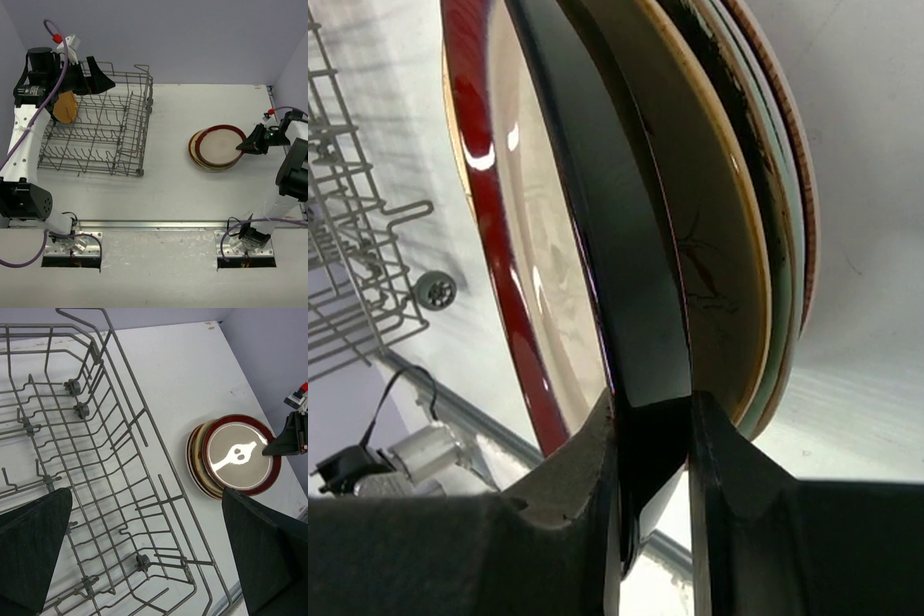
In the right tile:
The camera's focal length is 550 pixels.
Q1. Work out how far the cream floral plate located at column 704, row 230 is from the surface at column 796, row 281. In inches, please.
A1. Somewhere around 1.2 in.

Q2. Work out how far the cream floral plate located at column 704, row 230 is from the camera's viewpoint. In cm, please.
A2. Depth: 13.5 cm.

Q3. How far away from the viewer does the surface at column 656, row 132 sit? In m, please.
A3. 0.127 m or so.

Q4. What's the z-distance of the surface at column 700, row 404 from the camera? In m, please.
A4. Somewhere near 0.126 m.

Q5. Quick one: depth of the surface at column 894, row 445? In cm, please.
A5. 20.8 cm, roughly.

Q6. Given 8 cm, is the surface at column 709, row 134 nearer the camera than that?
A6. Nope.

